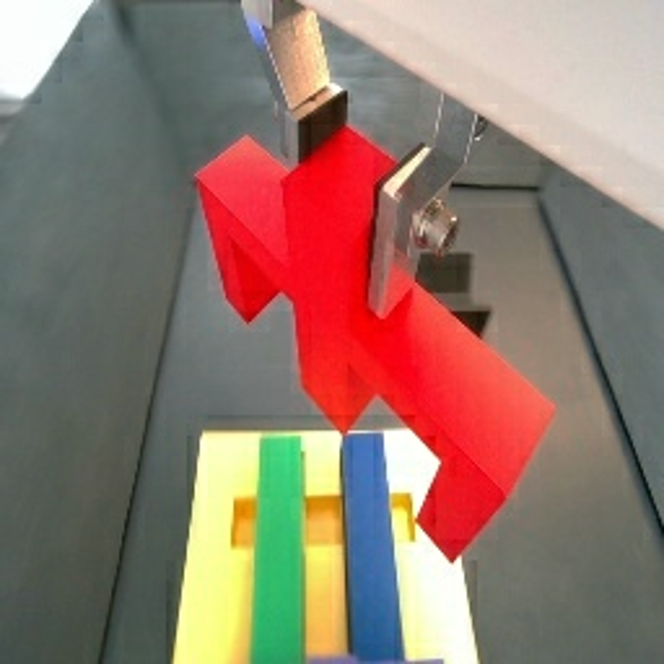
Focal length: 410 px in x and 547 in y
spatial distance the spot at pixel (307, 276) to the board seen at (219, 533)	25 cm
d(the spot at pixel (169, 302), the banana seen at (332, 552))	Banana not visible
